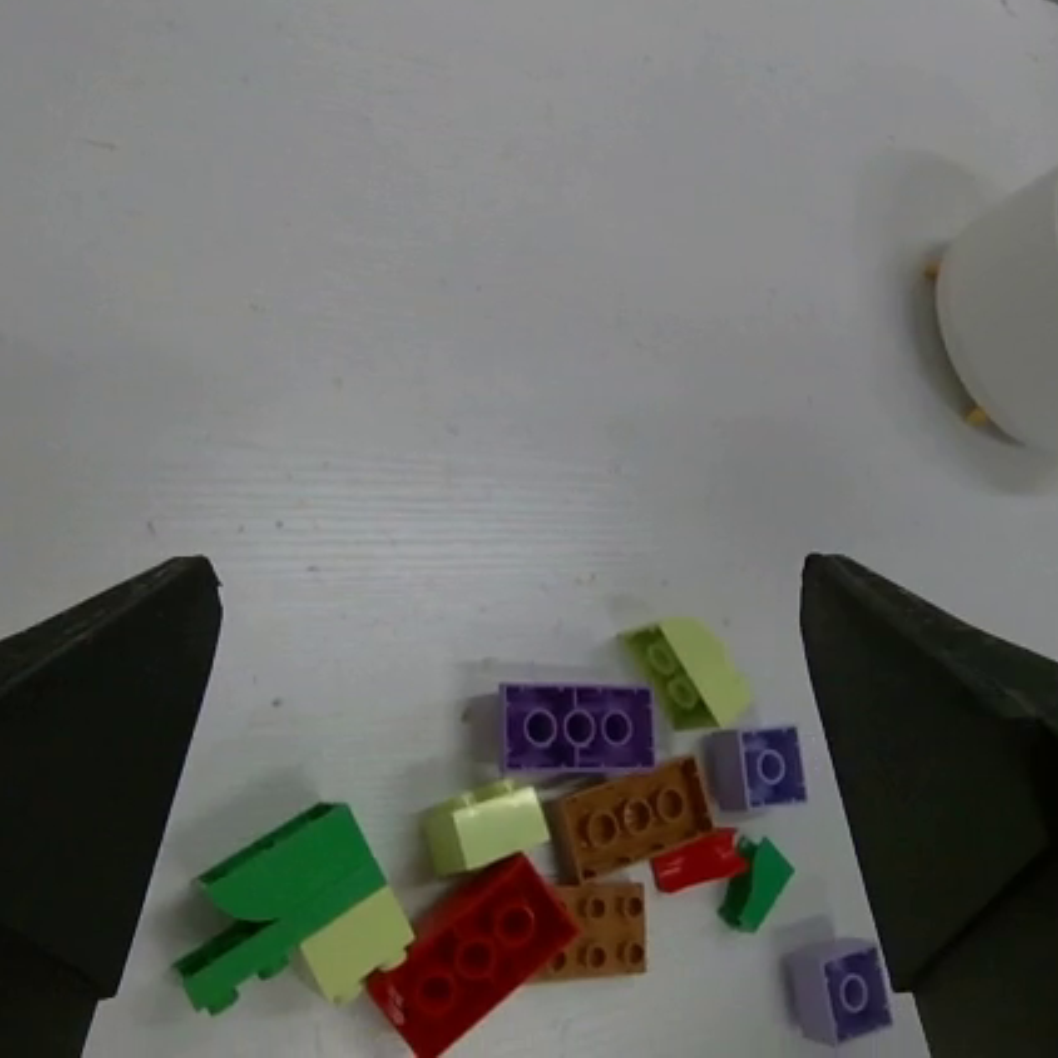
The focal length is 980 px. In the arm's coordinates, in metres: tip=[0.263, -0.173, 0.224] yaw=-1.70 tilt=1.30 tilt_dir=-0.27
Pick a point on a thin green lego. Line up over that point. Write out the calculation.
Thin green lego: at (703, 693)
Where the gripper would land: (234, 728)
Error right in the picture: about 0.168 m
Error up in the picture: about 0.018 m
Picture right, in the arm's axes = (cos(yaw), sin(yaw)) = (cos(-1.70), sin(-1.70)) = (-0.129, -0.992)
Picture up, in the arm's axes = (-sin(yaw), cos(yaw)) = (0.992, -0.129)
Move = error right * picture right + error up * picture up = 0.168 * (-0.129, -0.992) + 0.018 * (0.992, -0.129) = (-0.004, -0.169) m
Target = tip + move = (0.263, -0.173) + (-0.004, -0.169) = (0.259, -0.342) m
Length of the move = sqrt((-0.004)^2 + (-0.169)^2) = 0.169 m
Lined up already (within 0.02 m)? 0.169 >= 0.02, so no
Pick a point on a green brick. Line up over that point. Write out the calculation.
Green brick: at (492, 821)
Where the gripper would land: (234, 728)
Error right in the picture: about 0.082 m
Error up in the picture: about -0.030 m
Picture right, in the arm's axes = (cos(yaw), sin(yaw)) = (cos(-1.70), sin(-1.70)) = (-0.129, -0.992)
Picture up, in the arm's axes = (-sin(yaw), cos(yaw)) = (0.992, -0.129)
Move = error right * picture right + error up * picture up = 0.082 * (-0.129, -0.992) + (-0.030) * (0.992, -0.129) = (-0.040, -0.077) m
Target = tip + move = (0.263, -0.173) + (-0.040, -0.077) = (0.223, -0.250) m
Length of the move = sqrt((-0.040)^2 + (-0.077)^2) = 0.087 m
Lined up already (within 0.02 m)? 0.087 >= 0.02, so no
